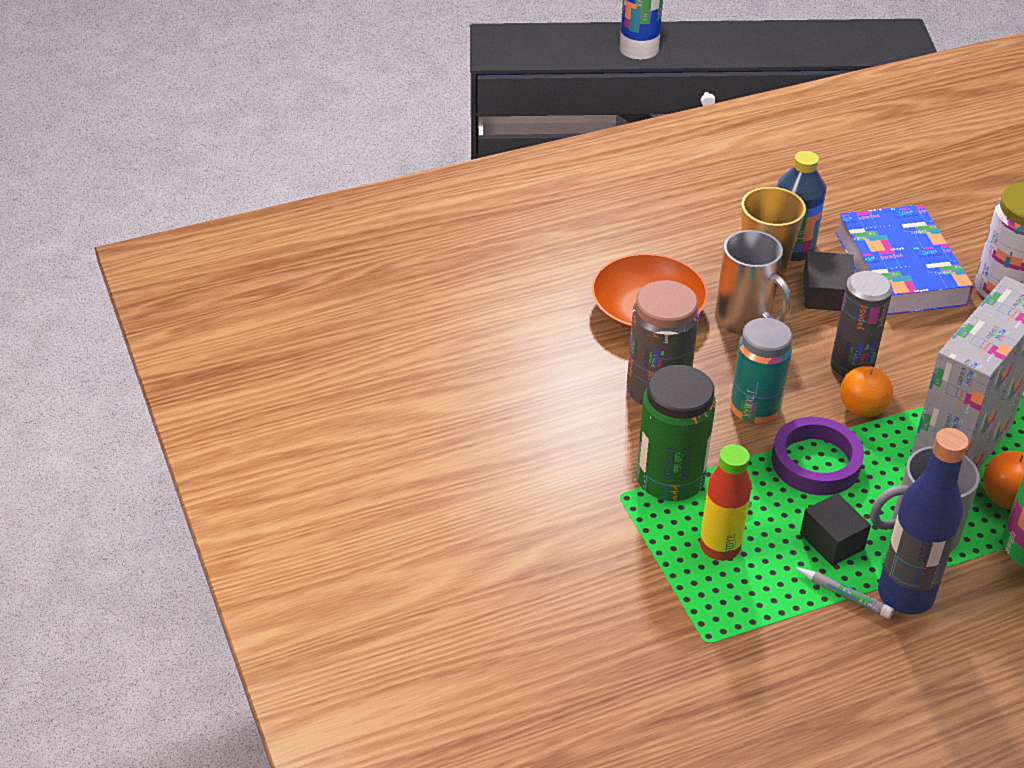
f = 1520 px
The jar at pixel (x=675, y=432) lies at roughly one hundred sixty-two centimetres from the camera.
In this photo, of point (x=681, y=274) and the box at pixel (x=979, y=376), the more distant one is point (x=681, y=274).
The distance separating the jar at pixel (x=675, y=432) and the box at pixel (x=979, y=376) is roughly thirty-two centimetres.
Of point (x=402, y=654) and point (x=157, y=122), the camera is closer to point (x=402, y=654).
